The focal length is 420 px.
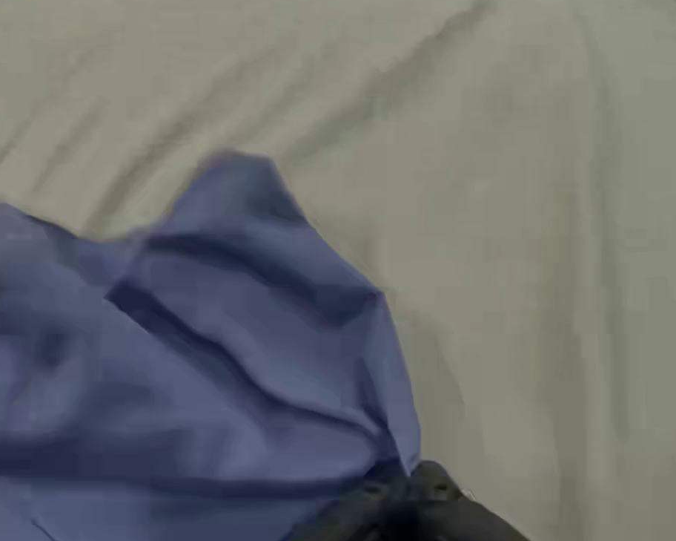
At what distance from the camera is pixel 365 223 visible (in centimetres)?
16.3

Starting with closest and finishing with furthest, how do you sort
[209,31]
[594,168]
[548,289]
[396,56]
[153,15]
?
1. [548,289]
2. [594,168]
3. [396,56]
4. [209,31]
5. [153,15]

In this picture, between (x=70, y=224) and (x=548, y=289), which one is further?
(x=70, y=224)

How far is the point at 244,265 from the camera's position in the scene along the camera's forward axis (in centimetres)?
14.0

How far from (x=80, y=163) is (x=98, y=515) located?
181mm

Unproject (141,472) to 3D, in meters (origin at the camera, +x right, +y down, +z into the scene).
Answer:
(-0.060, 0.058, 0.108)

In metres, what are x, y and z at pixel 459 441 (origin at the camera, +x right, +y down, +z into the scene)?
(0.035, 0.052, 0.115)

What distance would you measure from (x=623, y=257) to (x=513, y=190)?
55 millimetres

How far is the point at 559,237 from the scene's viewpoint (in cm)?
15.2

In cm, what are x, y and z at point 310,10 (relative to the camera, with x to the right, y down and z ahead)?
(-2.7, -19.7, 28.4)

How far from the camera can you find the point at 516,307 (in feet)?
0.451

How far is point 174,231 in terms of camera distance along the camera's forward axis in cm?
15.0

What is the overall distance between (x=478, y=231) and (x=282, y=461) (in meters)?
0.109

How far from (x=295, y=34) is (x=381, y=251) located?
0.191 metres

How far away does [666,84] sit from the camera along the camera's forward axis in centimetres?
22.0

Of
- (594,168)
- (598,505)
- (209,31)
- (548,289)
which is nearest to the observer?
(598,505)

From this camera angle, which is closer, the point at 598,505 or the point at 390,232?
the point at 598,505

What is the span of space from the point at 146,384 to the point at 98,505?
4.1 centimetres

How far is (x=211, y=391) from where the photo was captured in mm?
118

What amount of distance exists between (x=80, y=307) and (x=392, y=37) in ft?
0.774

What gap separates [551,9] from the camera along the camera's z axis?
0.285m

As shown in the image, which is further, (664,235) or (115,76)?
(115,76)

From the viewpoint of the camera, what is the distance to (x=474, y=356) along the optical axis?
129 millimetres
